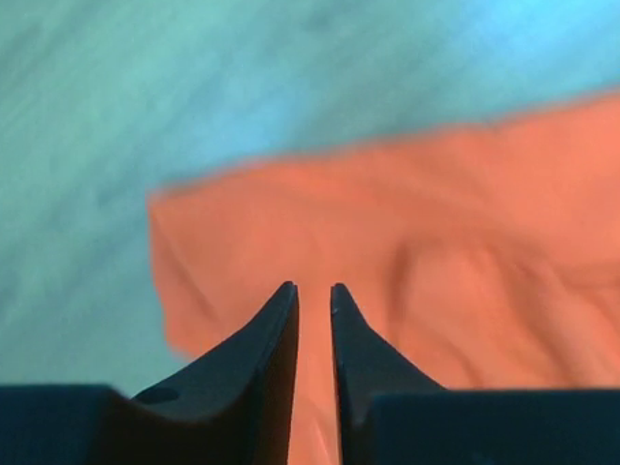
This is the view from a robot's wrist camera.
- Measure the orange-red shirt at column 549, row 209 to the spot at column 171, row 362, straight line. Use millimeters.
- Approximately 181 mm.
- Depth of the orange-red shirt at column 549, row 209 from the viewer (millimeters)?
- Approximately 220 mm.
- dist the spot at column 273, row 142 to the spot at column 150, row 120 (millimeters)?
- Approximately 52 mm.
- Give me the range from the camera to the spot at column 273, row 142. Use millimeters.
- Approximately 222 mm.
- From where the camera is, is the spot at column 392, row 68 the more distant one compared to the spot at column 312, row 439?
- No.
